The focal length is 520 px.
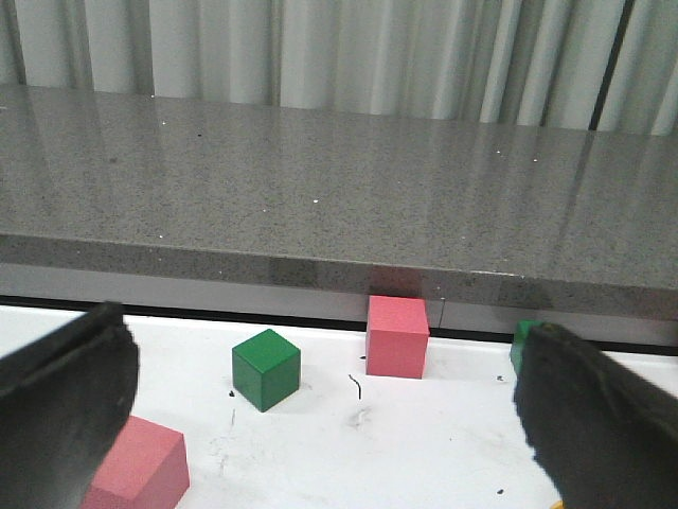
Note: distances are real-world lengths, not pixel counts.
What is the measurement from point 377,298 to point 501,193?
11.97 inches

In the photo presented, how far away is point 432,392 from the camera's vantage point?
20.72 inches

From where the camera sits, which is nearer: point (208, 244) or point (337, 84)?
point (208, 244)

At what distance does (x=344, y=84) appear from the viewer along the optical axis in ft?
3.715

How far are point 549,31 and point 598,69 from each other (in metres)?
0.131

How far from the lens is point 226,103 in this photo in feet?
3.658

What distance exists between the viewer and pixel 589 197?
0.769 meters

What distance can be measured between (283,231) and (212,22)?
2.137 feet

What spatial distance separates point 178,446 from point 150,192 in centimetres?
38.6

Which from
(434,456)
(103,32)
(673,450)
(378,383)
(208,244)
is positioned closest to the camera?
(673,450)

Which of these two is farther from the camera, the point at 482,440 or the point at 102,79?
the point at 102,79

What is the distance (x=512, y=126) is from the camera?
1101mm

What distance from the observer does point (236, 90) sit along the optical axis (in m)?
1.108

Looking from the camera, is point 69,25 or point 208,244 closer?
point 208,244

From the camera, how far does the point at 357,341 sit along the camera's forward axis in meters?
0.588

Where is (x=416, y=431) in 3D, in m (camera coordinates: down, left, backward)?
(0.185, -0.071, -0.483)

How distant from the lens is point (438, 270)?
56.1 cm

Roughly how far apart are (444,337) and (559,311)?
0.132 m

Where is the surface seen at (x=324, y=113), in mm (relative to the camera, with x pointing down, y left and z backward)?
(-246, 32, -1097)

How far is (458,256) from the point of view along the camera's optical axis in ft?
1.930

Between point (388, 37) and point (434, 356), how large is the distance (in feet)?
2.326

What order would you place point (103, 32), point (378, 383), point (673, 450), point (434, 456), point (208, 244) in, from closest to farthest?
point (673, 450) → point (434, 456) → point (378, 383) → point (208, 244) → point (103, 32)

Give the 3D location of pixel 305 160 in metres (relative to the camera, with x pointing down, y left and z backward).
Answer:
(-0.113, 0.055, -0.832)
